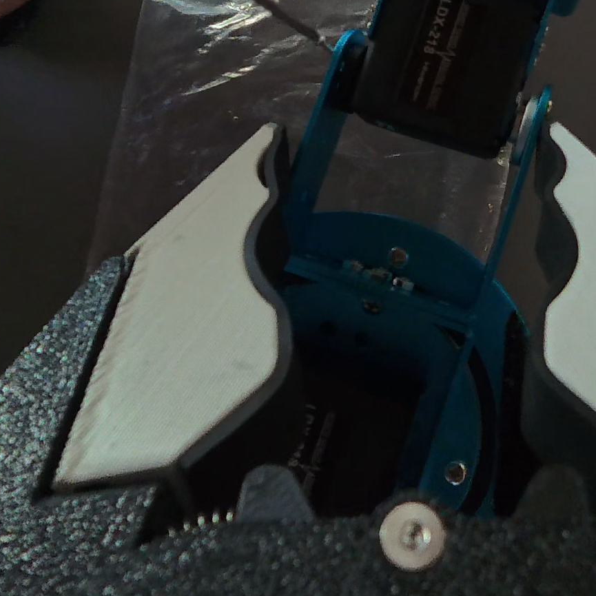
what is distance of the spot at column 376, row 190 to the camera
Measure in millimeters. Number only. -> 230
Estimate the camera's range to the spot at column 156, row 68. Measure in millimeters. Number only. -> 255
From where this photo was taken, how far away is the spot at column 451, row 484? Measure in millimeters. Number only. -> 158
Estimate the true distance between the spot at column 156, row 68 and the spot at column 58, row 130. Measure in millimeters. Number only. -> 55
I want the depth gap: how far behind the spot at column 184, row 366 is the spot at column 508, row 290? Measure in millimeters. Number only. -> 138
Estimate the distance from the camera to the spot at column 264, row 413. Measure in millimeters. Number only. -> 76
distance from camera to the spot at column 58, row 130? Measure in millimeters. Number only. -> 275
